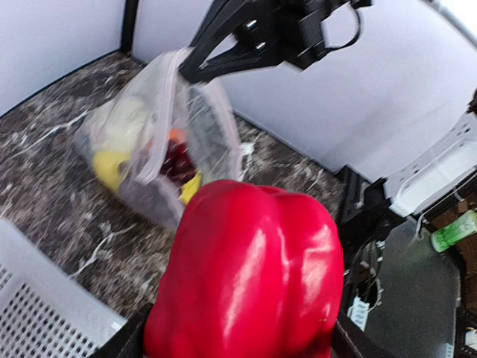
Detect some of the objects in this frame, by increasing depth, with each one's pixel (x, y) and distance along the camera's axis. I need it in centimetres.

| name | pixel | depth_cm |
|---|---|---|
| red grapes | [177, 165] | 26.9 |
| white power strip | [358, 312] | 38.9 |

